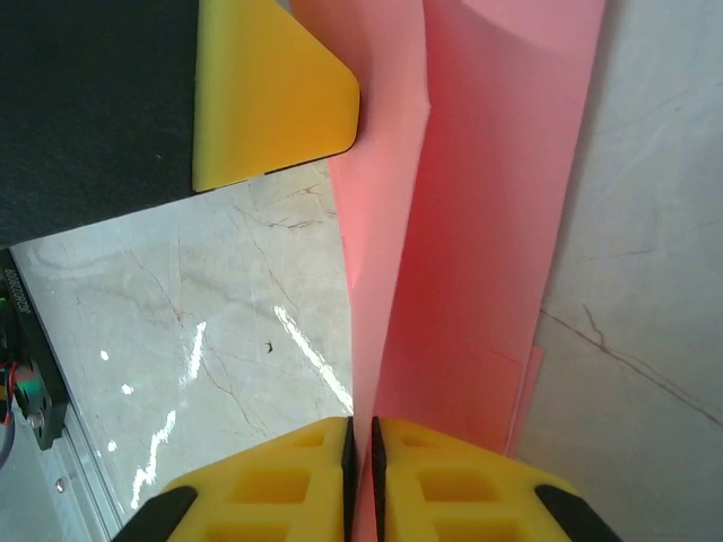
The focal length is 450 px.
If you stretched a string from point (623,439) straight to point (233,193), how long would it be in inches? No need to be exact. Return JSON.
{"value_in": 5}

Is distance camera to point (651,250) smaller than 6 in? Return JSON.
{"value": true}

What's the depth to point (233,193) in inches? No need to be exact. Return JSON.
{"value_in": 5}

